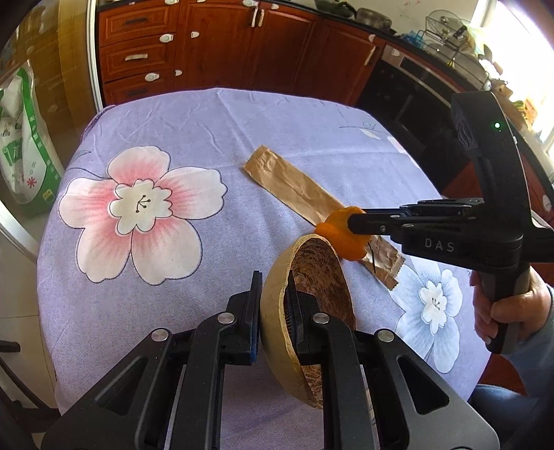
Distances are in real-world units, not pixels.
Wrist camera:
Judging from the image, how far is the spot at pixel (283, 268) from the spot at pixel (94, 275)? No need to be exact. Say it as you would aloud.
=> One hundred fifty-five millimetres.
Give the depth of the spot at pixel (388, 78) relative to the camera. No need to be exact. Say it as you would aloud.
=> Six hundred seventy-two millimetres.
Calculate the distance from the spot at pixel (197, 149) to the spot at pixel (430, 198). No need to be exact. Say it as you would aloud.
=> Three hundred eighty-four millimetres.
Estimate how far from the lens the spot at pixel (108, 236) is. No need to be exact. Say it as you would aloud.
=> One hundred forty-seven millimetres.
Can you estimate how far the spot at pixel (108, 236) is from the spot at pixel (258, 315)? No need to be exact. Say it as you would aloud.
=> One hundred fifty-four millimetres.
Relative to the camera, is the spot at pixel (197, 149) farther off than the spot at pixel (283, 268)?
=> Yes.
